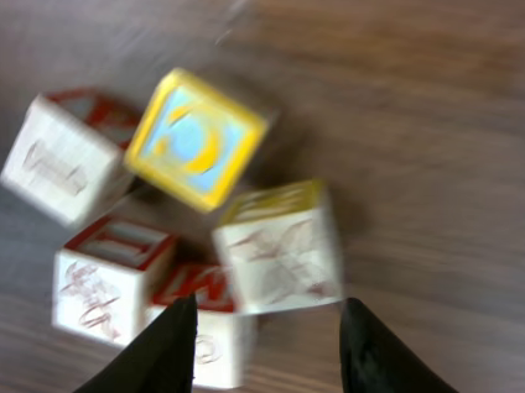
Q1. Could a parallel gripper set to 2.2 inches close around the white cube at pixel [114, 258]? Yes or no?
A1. yes

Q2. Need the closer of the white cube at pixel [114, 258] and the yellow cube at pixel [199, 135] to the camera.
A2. the yellow cube

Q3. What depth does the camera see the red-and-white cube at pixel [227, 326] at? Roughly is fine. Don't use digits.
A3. five inches

